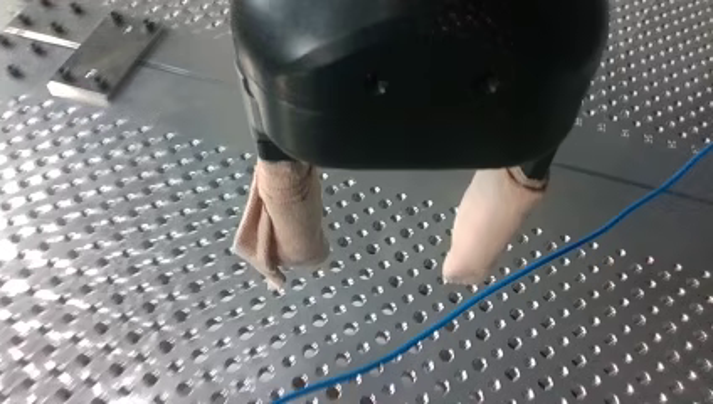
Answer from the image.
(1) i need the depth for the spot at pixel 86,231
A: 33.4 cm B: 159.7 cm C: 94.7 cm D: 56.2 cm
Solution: A
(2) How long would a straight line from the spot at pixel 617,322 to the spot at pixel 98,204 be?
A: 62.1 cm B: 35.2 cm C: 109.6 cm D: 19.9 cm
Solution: B
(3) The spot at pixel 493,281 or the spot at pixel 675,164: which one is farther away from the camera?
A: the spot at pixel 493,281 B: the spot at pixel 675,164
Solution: B
